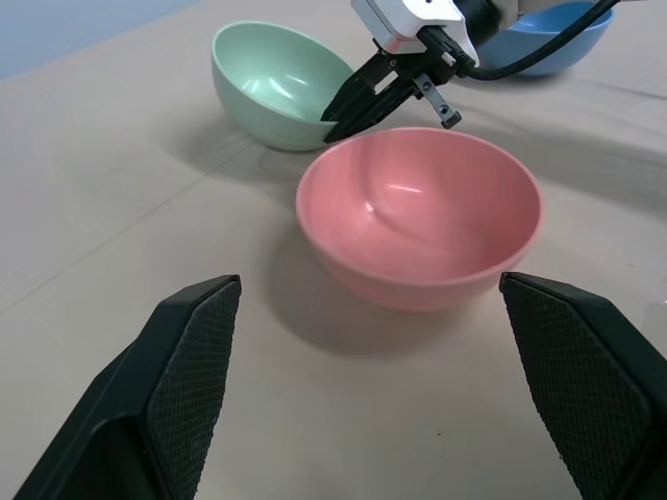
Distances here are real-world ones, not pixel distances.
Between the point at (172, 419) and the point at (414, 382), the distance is 16.3 cm.
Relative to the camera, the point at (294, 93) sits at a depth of 36.4 cm.
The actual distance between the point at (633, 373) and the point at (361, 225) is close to 22.4 cm.
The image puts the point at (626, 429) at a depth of 6.0 cm.
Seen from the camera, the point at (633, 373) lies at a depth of 6.0 cm.
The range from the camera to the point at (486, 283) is 19.9 cm.
